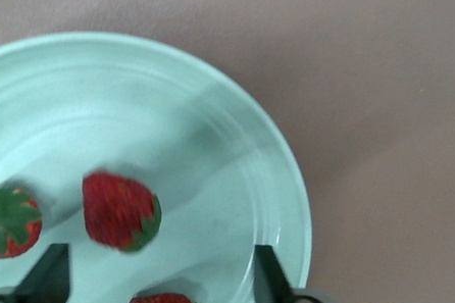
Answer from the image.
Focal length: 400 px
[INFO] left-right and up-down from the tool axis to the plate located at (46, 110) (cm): 5.3 to the left, then 6.1 up
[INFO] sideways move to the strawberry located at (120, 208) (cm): 1.9 to the left
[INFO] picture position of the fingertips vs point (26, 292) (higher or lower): higher
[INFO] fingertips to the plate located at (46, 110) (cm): 8.3
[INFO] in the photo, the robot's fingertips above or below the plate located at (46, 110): below
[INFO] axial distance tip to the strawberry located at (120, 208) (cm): 1.4
